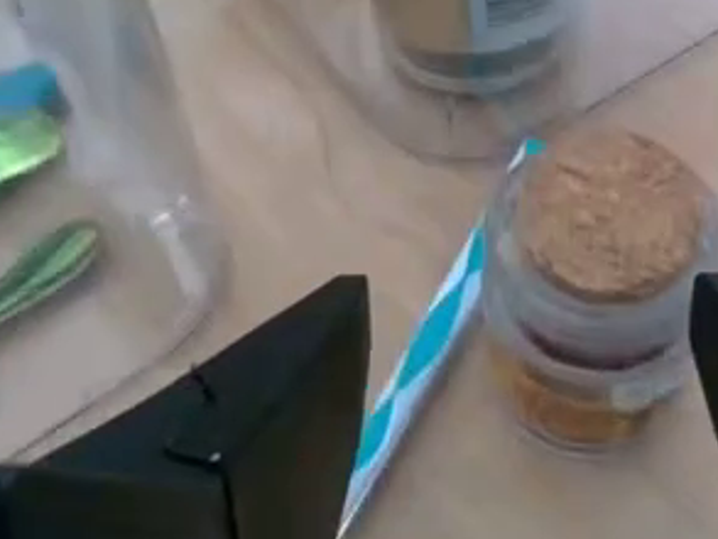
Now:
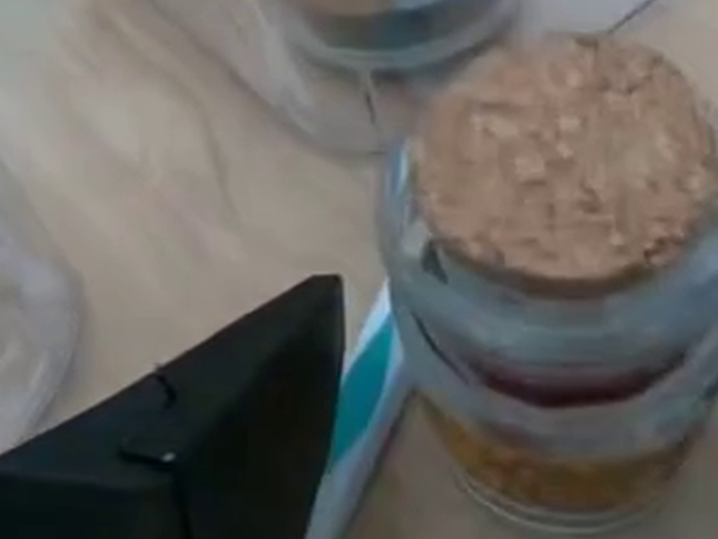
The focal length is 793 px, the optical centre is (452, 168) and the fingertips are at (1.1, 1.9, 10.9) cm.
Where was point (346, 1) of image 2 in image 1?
[441, 43]
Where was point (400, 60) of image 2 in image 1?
[474, 87]
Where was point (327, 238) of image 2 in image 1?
[405, 217]
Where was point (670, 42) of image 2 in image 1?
[681, 93]
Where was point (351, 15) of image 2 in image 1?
[442, 53]
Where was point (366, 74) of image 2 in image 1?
[450, 98]
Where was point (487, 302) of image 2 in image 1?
[537, 289]
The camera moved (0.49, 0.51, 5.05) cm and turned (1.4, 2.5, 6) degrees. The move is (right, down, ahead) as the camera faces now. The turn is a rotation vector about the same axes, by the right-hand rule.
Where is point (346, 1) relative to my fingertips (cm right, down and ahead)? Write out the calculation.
Match in image 1: (441, 43)
Lens distortion: small
Without the rotation = (441, 43) rotated by (-1.4, -2.5, -6) degrees = (395, 66)
Shift in y = 66 − 1 = 65 px
Pixels from centre = 66 − 168 = -102 px
Depth = (focal length × move down − pixels from centre × move ahead) ÷ shift = (793 × 0.51 − (-102) × 5.05) ÷ 65 = (404.43 − (-515.1)) ÷ 65 = 919.53 ÷ 65 = 14.1 cm
Right of the camera = (x − centre x) × depth ÷ focal length = (346 − 452) × 14.1 ÷ 793 = -1.9 cm
Down from the camera = (y − centre y) × depth ÷ focal length = (1 − 168) × 14.1 ÷ 793 = -3.0 cm
From the fingertips = (right, down, depth) − fingertips = (-1.9, -3.0, 14.1) − (1.1, 1.9, 10.9) = (-3.0, -4.9, 3.2) cm
If I closed now, would that point be between the fingertips? no
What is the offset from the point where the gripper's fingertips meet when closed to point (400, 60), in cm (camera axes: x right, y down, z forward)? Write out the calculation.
Match in image 1: (474, 87)
Lens distortion: small
Without the rotation = (474, 87) rotated by (-1.4, -2.5, -6) degrees = (432, 106)
Shift in y = 106 − 60 = 46 px
Pixels from centre = 106 − 168 = -62 px
Depth = (focal length × move down − pixels from centre × move ahead) ÷ shift = (793 × 0.51 − (-62) × 5.05) ÷ 46 = (404.43 − (-313.1)) ÷ 46 = 717.53 ÷ 46 = 15.6 cm
Right of the camera = (x − centre x) × depth ÷ focal length = (400 − 452) × 15.6 ÷ 793 = -1.0 cm
Down from the camera = (y − centre y) × depth ÷ focal length = (60 − 168) × 15.6 ÷ 793 = -2.1 cm
From the fingertips = (right, down, depth) − fingertips = (-1.0, -2.1, 15.6) − (1.1, 1.9, 10.9) = (-2.1, -4.0, 4.7) cm
If I closed now, would that point be between the fingertips? no
